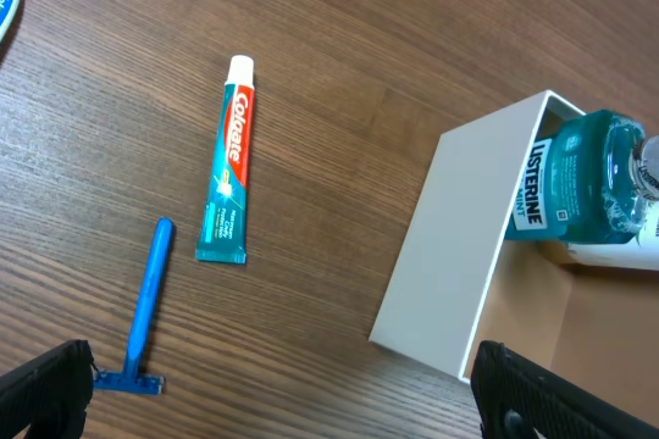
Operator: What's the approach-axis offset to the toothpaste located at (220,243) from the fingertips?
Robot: Roughly 16.5 cm ahead of the tips.
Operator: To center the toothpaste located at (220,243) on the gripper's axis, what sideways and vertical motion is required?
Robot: Move the gripper 4.3 cm left and 6.0 cm down.
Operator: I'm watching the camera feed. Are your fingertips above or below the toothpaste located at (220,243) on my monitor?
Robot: The fingertips appear below the toothpaste located at (220,243) in the photo.
